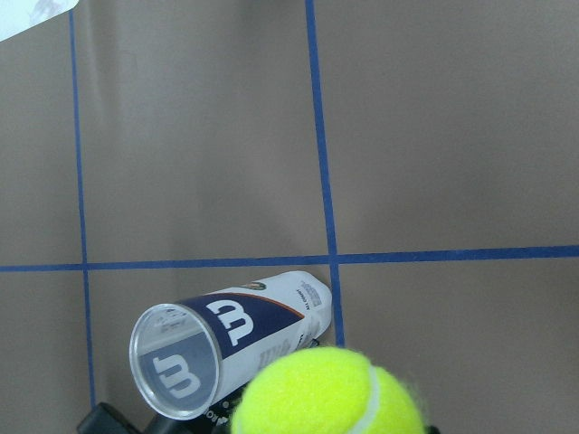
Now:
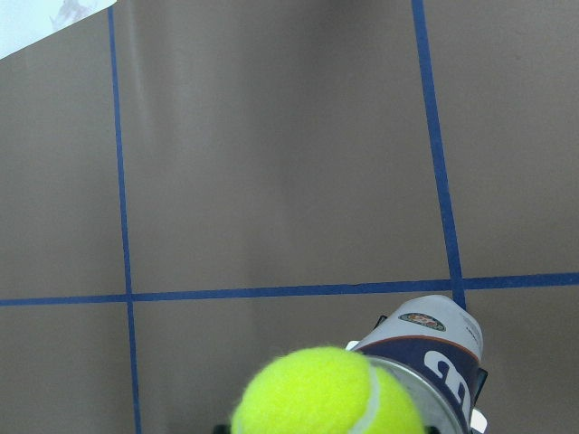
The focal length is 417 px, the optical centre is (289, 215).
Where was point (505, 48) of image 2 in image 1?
[375, 64]
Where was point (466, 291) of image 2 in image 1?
[339, 265]
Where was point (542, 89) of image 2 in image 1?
[400, 99]
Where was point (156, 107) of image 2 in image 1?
[108, 101]
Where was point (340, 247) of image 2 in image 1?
[248, 227]
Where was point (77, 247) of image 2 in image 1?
[43, 222]
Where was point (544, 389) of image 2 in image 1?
[392, 344]
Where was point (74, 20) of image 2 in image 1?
[48, 16]
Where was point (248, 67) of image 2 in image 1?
[180, 70]
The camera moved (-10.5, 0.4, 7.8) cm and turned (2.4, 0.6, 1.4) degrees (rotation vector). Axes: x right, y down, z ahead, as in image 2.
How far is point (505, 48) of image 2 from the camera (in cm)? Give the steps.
Same point in image 1: (375, 64)
Lens distortion: small
Corrected for the turn = (375, 64) rotated by (-2.4, -0.6, -1.4) degrees = (366, 82)
Disparity in x = 366 - 505 = -139 px
Pixels from centre = 366 - 289 = 77 px
Depth = (focal length * move right - pixels from centre * move ahead) / disparity = (417 * (-10.5) - 77 * 7.8) / (-139) = (-4378.5 - 600.6) / (-139) = -4979.1 / (-139) = 35.8 cm
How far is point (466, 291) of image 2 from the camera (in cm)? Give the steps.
Same point in image 1: (339, 265)
Lens distortion: small
Corrected for the turn = (339, 265) rotated by (-2.4, -0.6, -1.4) degrees = (336, 282)
Disparity in x = 336 - 466 = -130 px
Pixels from centre = 336 - 289 = 47 px
Depth = (focal length * move right - pixels from centre * move ahead) / disparity = (417 * (-10.5) - 47 * 7.8) / (-130) = (-4378.5 - 366.6) / (-130) = -4745.1 / (-130) = 36.5 cm
